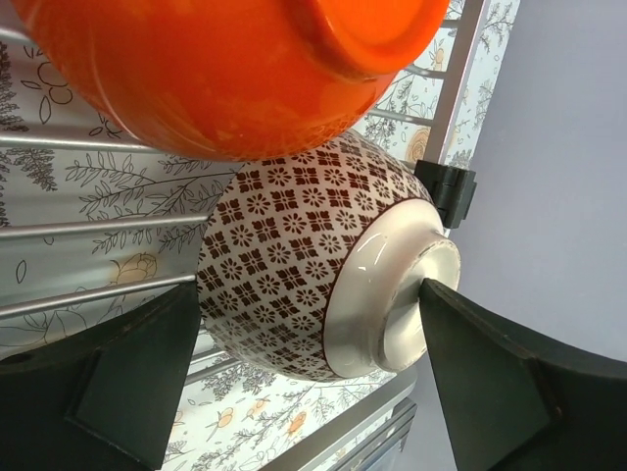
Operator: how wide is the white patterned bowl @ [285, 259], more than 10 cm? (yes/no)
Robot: no
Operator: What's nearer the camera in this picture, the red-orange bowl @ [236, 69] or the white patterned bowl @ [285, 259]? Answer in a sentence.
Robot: Measured from the camera, the closer of the red-orange bowl @ [236, 69] and the white patterned bowl @ [285, 259] is the red-orange bowl.
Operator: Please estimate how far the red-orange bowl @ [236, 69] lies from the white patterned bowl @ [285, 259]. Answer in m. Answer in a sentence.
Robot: distance from the red-orange bowl @ [236, 69] to the white patterned bowl @ [285, 259] is roughly 0.054 m
